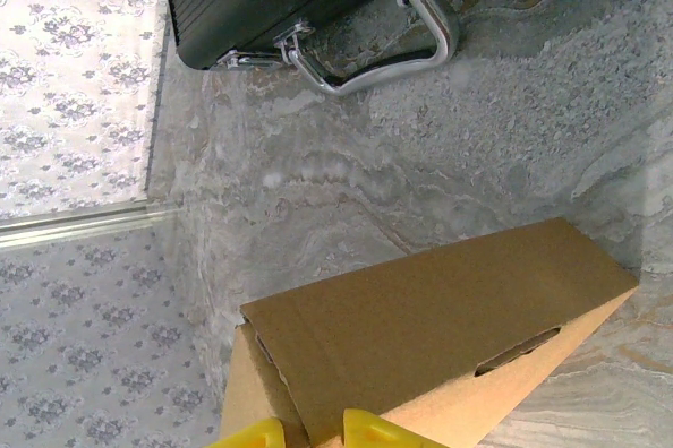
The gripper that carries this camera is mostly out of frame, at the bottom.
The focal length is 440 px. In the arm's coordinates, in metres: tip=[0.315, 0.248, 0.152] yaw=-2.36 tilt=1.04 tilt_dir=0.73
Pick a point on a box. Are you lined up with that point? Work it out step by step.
Box: at (435, 339)
Where the gripper would land, going straight down: (473, 368)
Gap right in the picture ≈ -0.006 m
Gap up in the picture ≈ 0.009 m
Picture right, in the arm's axes = (cos(yaw), sin(yaw)) = (cos(-2.36), sin(-2.36)) = (-0.710, -0.704)
Picture up, in the arm's axes = (-sin(yaw), cos(yaw)) = (0.704, -0.710)
Move = gap right · picture right + gap up · picture up = -0.006 · (-0.710, -0.704) + 0.009 · (0.704, -0.710) = (0.011, -0.002) m
Target = tip + move = (0.315, 0.248) + (0.011, -0.002) = (0.326, 0.246) m
Length of the move = √(0.011² + (-0.002)²) = 0.011 m
Lined up (within 0.02 m)? 0.011 < 0.02, so yes
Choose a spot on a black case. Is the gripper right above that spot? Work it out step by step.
Black case: at (211, 27)
Where the gripper would land, going straight down: (473, 368)
Gap right in the picture ≈ -0.215 m
Gap up in the picture ≈ 0.102 m
Picture right, in the arm's axes = (cos(yaw), sin(yaw)) = (cos(-2.36), sin(-2.36)) = (-0.710, -0.704)
Picture up, in the arm's axes = (-sin(yaw), cos(yaw)) = (0.704, -0.710)
Move = gap right · picture right + gap up · picture up = -0.215 · (-0.710, -0.704) + 0.102 · (0.704, -0.710) = (0.224, 0.079) m
Target = tip + move = (0.315, 0.248) + (0.224, 0.079) = (0.539, 0.327) m
Length of the move = √(0.224² + 0.079²) = 0.238 m
Lined up (within 0.02 m)? 0.238 ≥ 0.02, so no
